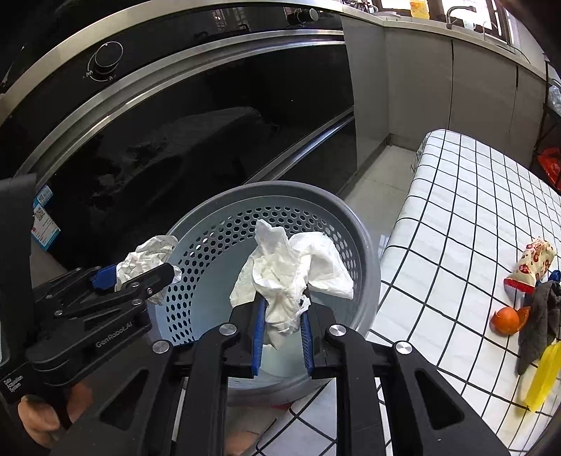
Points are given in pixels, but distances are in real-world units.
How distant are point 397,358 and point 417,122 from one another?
4.181 feet

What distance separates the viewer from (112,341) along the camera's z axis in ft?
0.249

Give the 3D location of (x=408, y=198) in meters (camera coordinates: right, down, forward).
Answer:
(0.171, -0.056, 0.252)

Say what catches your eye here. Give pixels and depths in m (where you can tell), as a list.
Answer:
- snack wrapper [533, 263]
- dark rag [540, 315]
- yellow wrapper [543, 375]
- crumpled white tissue [284, 270]: 0.118 m
- checked cloth [455, 217]: 0.208 m

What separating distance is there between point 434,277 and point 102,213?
434 mm

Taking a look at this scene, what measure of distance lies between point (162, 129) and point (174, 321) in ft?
0.908

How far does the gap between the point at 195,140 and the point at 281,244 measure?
29.4cm

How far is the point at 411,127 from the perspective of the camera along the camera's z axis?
3.046ft

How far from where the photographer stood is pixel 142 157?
257 mm

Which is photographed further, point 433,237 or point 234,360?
point 433,237

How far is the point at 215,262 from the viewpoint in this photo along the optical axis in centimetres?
33.8

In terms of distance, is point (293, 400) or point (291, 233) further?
point (291, 233)

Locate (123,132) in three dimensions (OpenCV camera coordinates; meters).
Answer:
(-0.224, -0.152, 0.215)

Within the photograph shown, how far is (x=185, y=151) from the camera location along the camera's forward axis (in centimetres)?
30.9

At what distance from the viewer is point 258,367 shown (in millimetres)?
67

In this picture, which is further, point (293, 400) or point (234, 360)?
point (293, 400)

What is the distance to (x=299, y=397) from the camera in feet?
0.432

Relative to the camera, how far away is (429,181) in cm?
25.8
